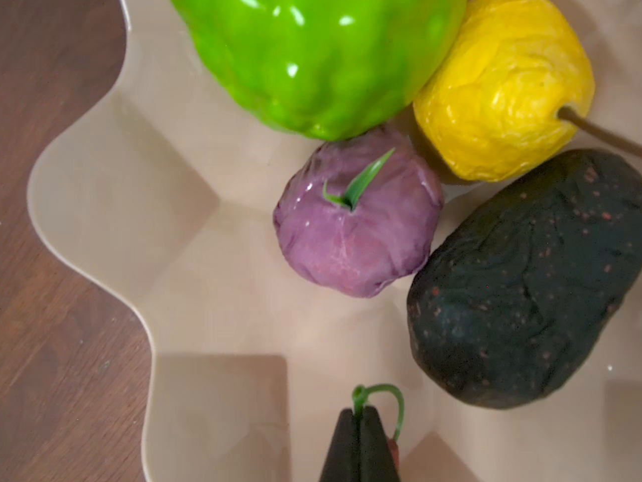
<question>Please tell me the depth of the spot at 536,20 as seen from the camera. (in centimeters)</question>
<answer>8.5</answer>
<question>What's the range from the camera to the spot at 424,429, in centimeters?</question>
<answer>13.6</answer>
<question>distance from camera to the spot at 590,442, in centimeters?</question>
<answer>11.2</answer>
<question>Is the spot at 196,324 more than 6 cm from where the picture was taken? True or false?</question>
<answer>true</answer>
